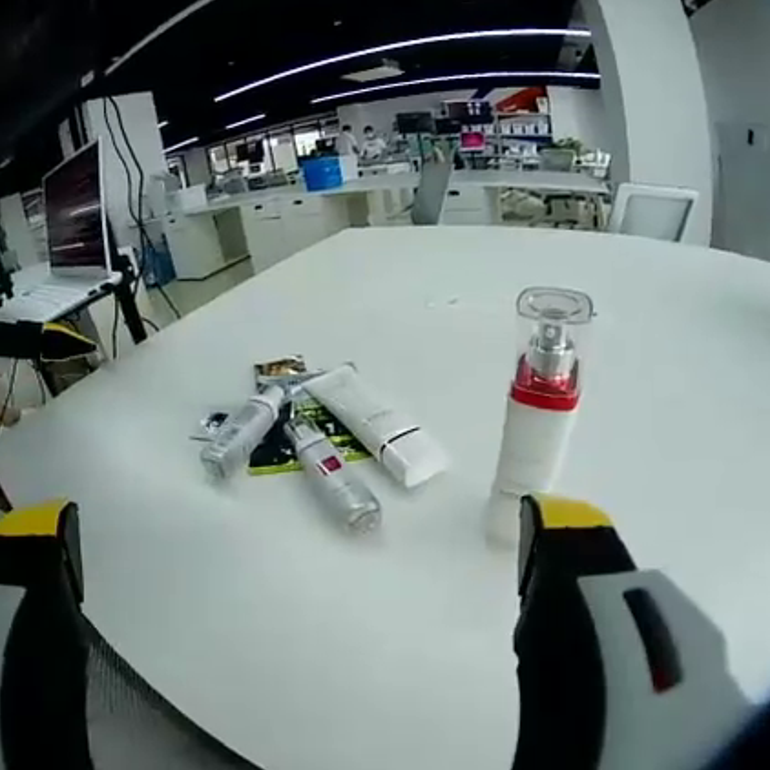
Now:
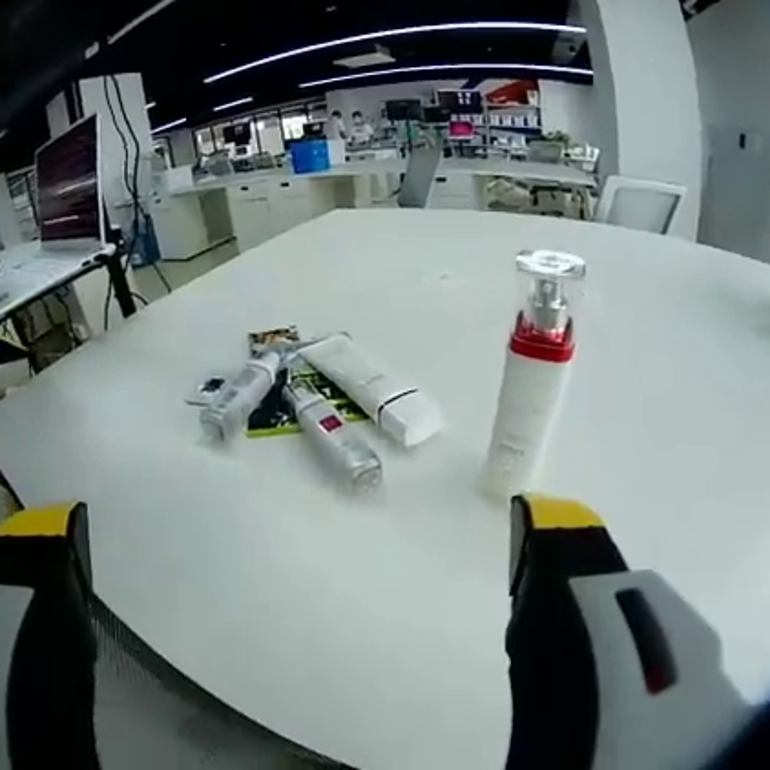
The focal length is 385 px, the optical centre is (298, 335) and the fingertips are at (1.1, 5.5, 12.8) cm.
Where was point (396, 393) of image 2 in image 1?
[399, 431]
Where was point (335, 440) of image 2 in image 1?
[336, 481]
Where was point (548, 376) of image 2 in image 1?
[550, 426]
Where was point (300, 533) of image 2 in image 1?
[297, 575]
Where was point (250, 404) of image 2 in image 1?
[252, 441]
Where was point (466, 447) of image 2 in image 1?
[470, 486]
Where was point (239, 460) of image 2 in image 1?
[240, 500]
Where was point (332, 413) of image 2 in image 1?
[333, 453]
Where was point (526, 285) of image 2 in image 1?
[529, 327]
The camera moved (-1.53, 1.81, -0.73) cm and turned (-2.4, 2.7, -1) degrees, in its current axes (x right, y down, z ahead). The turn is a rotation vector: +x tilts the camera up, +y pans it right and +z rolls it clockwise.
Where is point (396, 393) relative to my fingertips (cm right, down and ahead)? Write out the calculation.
In image 1: (399, 431)
Lens distortion: too large to triangulate
Estimated depth ~ 30.8 cm
Right of the camera ~ 8.2 cm
Down from the camera ~ 4.8 cm
From the fingertips = (right, down, depth) - fingertips = (8.2, 4.8, 30.8) - (1.1, 5.5, 12.8) = (7.1, -0.7, 18.0) cm
Would closing now pinch that exact spot? no
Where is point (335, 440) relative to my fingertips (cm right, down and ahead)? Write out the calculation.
In image 1: (336, 481)
Lens distortion: too large to triangulate
Estimated depth ~ 27.1 cm
Right of the camera ~ 2.7 cm
Down from the camera ~ 7.7 cm
From the fingertips = (right, down, depth) - fingertips = (2.7, 7.7, 27.1) - (1.1, 5.5, 12.8) = (1.6, 2.2, 14.3) cm
Would closing now pinch that exact spot? no
